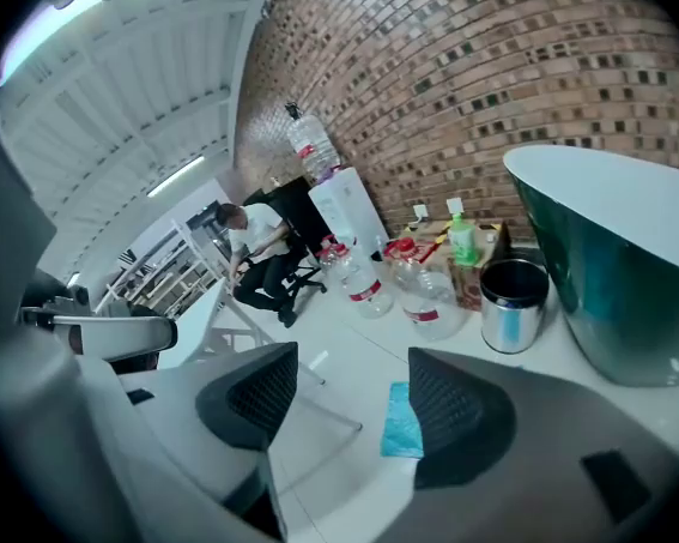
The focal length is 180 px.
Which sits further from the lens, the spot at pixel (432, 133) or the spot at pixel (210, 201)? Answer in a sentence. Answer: The farther one is the spot at pixel (210, 201).
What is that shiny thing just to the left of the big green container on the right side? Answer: A shiny metal cylinder with an open top
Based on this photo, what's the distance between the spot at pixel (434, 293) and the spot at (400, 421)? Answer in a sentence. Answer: I'd say 51.0 centimeters.
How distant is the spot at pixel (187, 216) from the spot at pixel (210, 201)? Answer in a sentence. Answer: It's about 72.7 centimeters.
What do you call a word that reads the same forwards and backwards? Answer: A palindrome
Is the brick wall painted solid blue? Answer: No, the wall has tan and brown bricks with some dark ones mixed in.
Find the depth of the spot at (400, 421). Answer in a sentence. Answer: The depth is 56.2 centimeters.
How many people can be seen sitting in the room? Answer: One person is sitting in the room.
